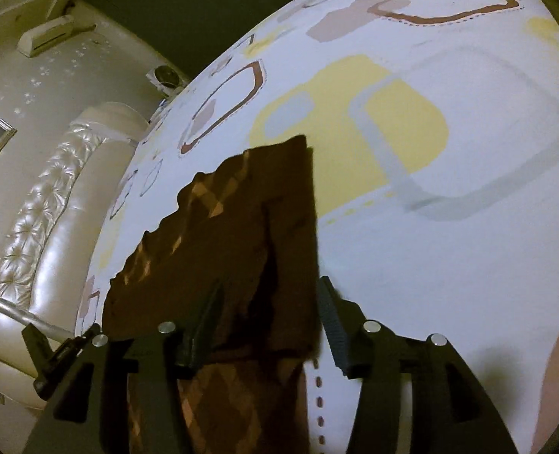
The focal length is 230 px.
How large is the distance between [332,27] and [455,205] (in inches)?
14.70

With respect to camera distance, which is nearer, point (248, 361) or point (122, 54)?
point (248, 361)

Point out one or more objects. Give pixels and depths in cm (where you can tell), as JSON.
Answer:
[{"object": "padded cream headboard", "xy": [43, 213]}, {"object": "cloth", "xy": [240, 244], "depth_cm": 16.8}]

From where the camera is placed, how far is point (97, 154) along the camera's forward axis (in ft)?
3.411

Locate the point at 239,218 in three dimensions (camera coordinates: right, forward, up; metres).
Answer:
(-0.032, 0.186, 0.007)

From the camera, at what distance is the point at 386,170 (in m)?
0.132

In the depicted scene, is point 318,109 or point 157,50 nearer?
point 318,109

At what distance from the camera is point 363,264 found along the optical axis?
0.119 m

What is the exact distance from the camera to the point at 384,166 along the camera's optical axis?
13.3cm

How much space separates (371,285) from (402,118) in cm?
11.5

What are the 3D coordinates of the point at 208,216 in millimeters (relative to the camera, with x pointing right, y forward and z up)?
(-69, 222, 10)

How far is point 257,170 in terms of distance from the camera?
0.674ft

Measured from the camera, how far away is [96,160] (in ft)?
3.361

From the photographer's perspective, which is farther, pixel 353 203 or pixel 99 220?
pixel 99 220

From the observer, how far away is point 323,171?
168mm

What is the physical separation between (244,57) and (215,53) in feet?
5.232

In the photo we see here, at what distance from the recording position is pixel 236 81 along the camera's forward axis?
42.6 centimetres

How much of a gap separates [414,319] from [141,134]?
1.687 metres
